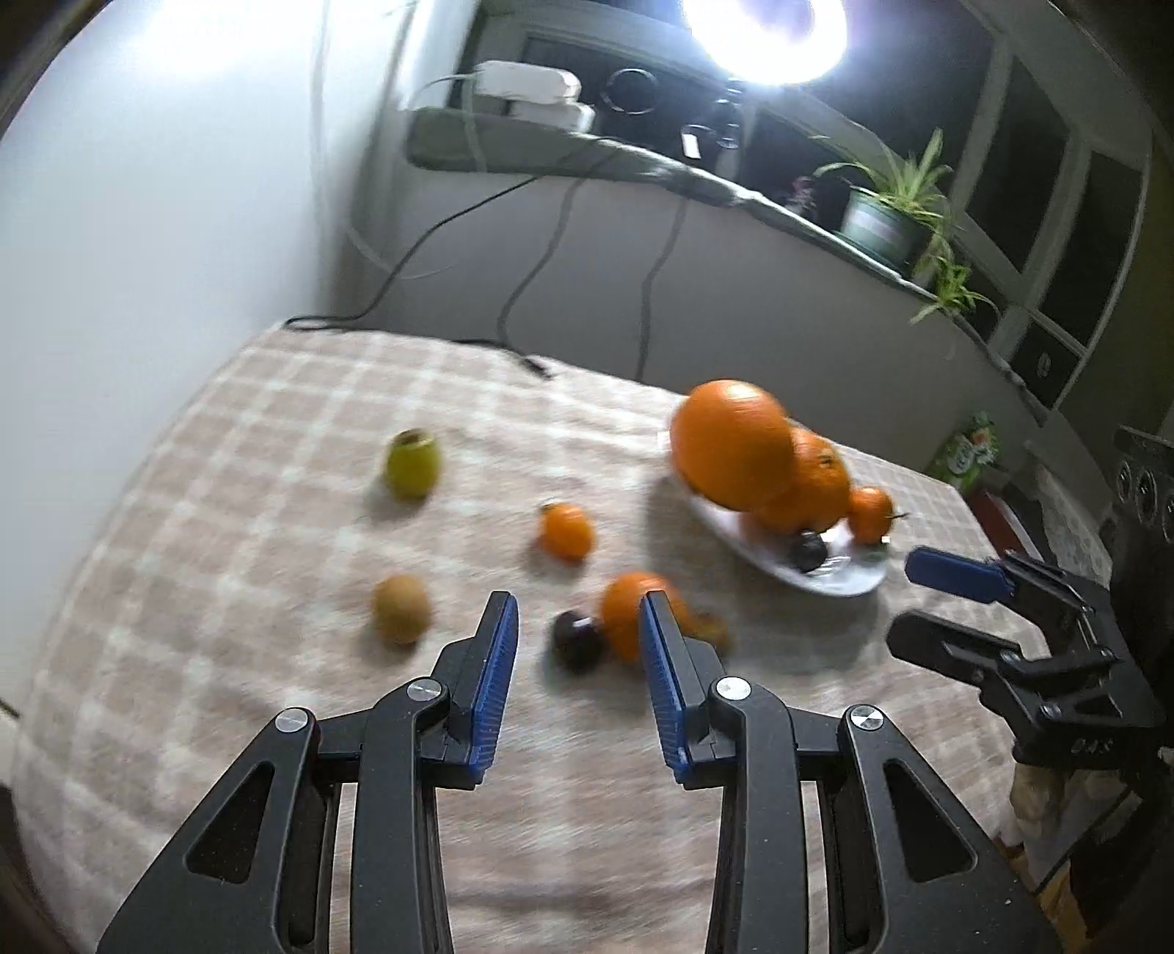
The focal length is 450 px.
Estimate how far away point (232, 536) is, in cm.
16.9
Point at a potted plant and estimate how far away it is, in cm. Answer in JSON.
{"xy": [890, 220], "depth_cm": 51.9}
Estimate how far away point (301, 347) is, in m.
0.29
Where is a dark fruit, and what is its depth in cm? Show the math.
Location: (577, 643)
Edge pixels: (554, 654), (597, 628)
Span in the image = sqrt((597 - 554)^2 + (654 - 628)^2) = 50 px
True span ≈ 2.0 cm
Distance from the camera = focal length * true span / span in the image = 450 * 2.0 / 50 = 18.0 cm
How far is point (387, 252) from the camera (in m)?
0.51
